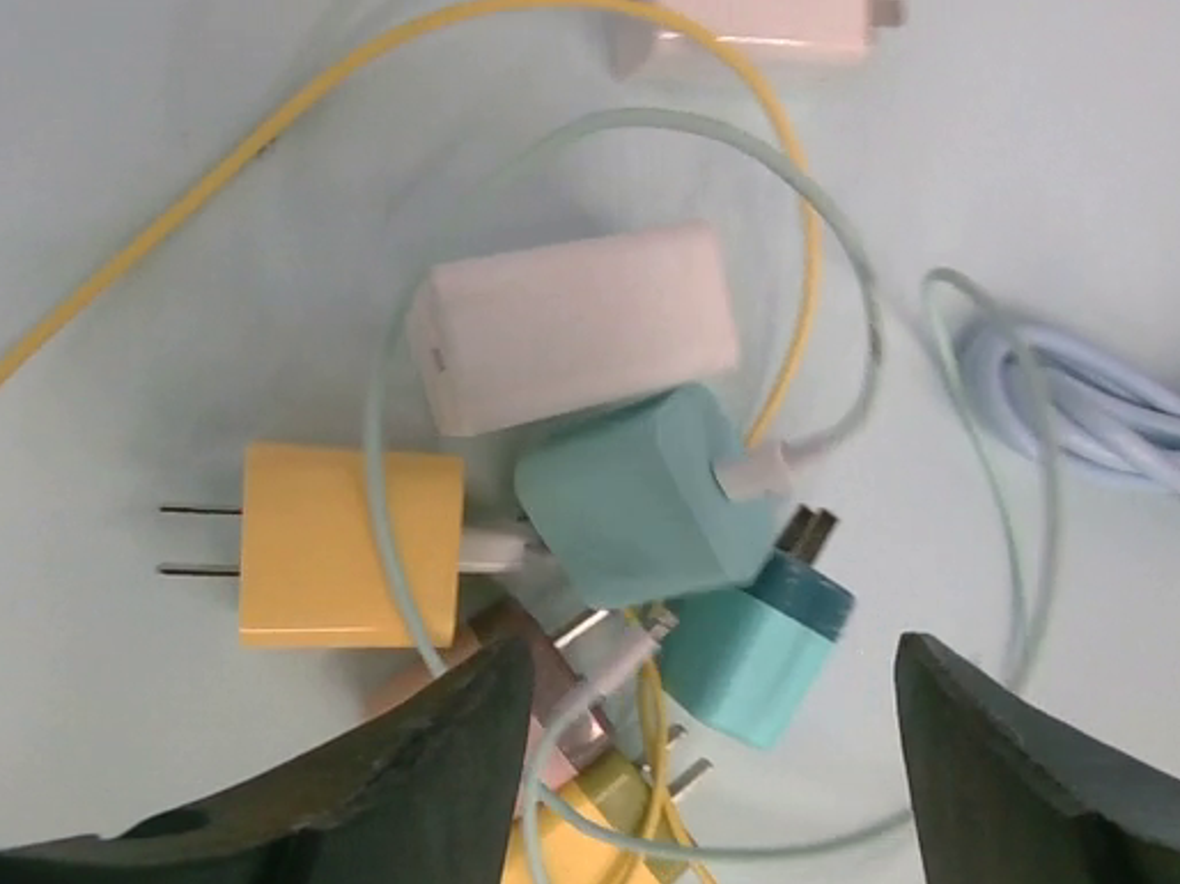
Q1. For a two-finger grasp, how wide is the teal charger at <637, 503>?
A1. It's about 4.6 centimetres across.

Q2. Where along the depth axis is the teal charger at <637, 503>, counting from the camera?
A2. Around 18.2 centimetres.

